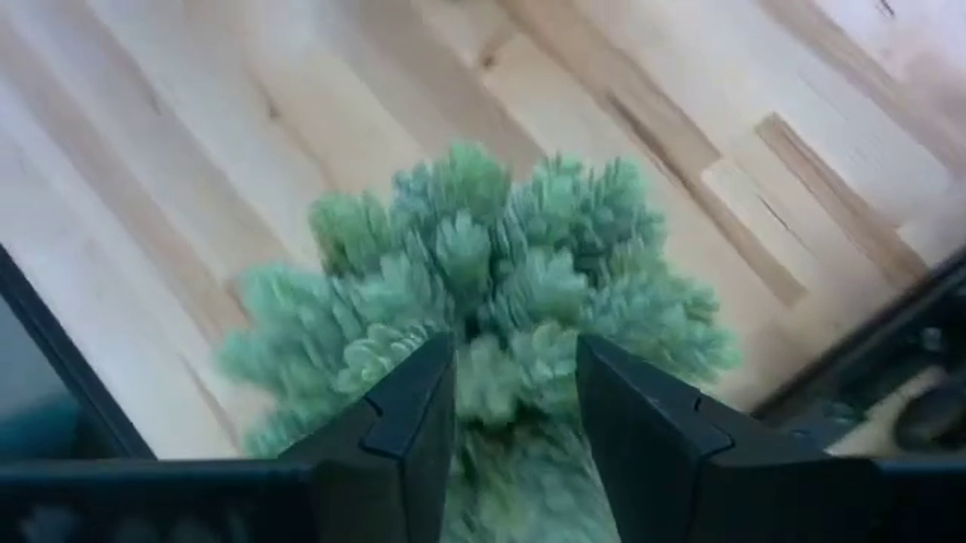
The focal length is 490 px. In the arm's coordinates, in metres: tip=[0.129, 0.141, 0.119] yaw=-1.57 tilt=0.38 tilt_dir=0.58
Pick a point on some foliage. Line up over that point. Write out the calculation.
Foliage: pixel (483, 272)
Spot straight below the gripper: (535, 341)
Offset right in the picture ~ -0.016 m
Offset up in the picture ~ 0.017 m
Picture right, in the arm's axes = (cos(yaw), sin(yaw)) = (cos(-1.57), sin(-1.57)) = (0.001, -1.000)
Picture up, in the arm's axes = (-sin(yaw), cos(yaw)) = (1.000, 0.001)
Move = offset right * picture right + offset up * picture up = -0.016 * (0.001, -1.000) + 0.017 * (1.000, 0.001) = (0.017, 0.016) m
New position = tip + move = (0.129, 0.141) + (0.017, 0.016) = (0.146, 0.157) m
Distance to move = sqrt(0.017**2 + 0.016**2) = 0.023 m
Lined up to begin with (within 0.02 m)? 0.023 >= 0.02, so no
